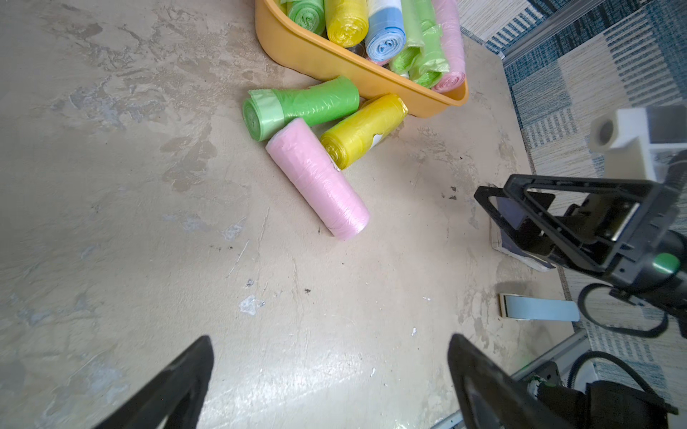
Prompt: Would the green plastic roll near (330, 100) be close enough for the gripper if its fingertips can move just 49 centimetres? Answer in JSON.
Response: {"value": true}

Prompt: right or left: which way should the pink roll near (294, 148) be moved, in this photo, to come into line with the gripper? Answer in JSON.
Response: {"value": "right"}

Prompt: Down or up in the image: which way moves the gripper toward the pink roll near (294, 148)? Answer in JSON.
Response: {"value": "up"}

